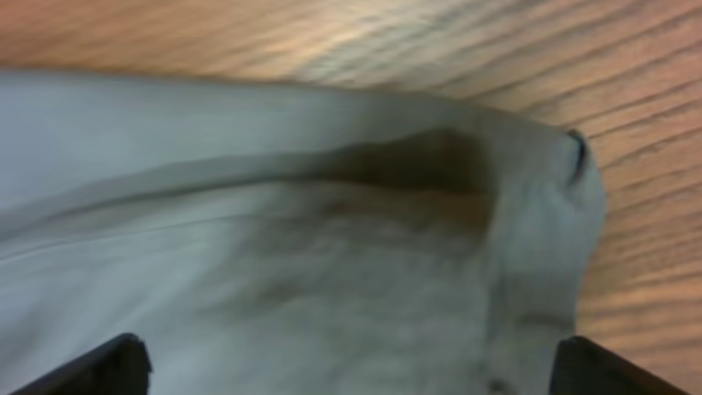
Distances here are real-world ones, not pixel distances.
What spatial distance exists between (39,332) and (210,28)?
0.547 ft

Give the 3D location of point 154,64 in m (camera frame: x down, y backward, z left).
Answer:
(-0.055, -0.185, 0.082)

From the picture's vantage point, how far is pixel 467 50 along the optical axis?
16.7 cm

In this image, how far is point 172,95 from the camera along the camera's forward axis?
7.20 inches

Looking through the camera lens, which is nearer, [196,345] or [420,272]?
[420,272]

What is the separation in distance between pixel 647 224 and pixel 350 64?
130 mm

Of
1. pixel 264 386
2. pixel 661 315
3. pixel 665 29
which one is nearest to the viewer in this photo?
pixel 665 29

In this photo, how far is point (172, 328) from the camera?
20.4 cm

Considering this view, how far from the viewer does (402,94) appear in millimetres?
173

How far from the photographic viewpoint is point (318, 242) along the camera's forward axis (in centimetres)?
18.4

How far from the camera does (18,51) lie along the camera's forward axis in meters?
0.19

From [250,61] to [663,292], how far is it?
0.616ft

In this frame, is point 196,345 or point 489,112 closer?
point 489,112

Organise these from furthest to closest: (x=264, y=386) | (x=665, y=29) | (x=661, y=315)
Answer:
1. (x=264, y=386)
2. (x=661, y=315)
3. (x=665, y=29)

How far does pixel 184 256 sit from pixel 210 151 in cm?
4.8

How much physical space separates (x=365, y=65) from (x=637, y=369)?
5.27 inches

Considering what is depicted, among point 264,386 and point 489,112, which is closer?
point 489,112

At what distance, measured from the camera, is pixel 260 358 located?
20.1 cm

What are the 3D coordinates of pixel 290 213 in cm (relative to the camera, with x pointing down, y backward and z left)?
(0.6, -18.3, 2.4)

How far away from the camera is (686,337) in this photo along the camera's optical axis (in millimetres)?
178

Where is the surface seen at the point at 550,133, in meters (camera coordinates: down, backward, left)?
(-0.024, -0.168, -0.075)

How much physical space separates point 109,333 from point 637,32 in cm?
25.3

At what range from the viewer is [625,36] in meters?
0.16
